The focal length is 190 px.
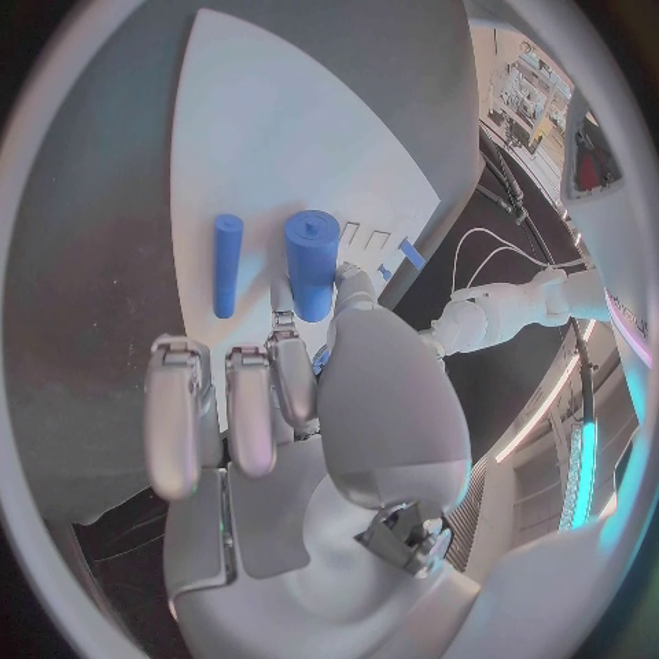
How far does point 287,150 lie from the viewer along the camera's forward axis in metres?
0.077

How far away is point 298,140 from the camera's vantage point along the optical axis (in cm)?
7.7

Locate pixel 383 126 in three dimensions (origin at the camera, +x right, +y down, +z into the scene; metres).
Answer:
(0.044, -0.118, 0.101)

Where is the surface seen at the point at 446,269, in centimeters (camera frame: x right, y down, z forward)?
(46.4, -17.7, 59.4)

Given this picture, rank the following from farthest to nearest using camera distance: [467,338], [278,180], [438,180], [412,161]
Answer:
[467,338]
[438,180]
[412,161]
[278,180]

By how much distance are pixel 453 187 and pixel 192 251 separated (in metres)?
0.447

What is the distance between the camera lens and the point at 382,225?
0.195 metres

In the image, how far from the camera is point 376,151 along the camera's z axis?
0.375 feet

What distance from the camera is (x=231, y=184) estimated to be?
0.071 metres

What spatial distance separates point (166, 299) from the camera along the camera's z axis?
0.284ft

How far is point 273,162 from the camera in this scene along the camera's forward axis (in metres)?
0.078

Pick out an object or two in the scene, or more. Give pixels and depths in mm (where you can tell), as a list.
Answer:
- slimmer blue cylinder (227,262): 82 mm
- thick blue cylinder (312,262)

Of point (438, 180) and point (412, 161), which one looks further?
point (438, 180)

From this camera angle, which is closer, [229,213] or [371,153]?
[229,213]

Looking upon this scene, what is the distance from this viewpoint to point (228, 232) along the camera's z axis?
0.073 metres

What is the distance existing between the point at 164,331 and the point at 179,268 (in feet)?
0.143

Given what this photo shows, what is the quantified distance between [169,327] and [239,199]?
0.264ft
